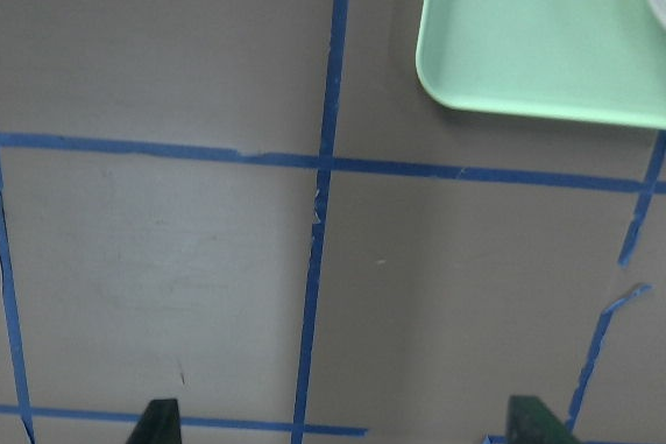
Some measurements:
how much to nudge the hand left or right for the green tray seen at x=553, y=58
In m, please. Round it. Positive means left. -0.15
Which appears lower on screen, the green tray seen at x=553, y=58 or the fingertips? the fingertips
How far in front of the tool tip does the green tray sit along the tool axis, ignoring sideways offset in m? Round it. 0.25
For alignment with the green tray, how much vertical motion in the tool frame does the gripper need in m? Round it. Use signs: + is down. -0.14
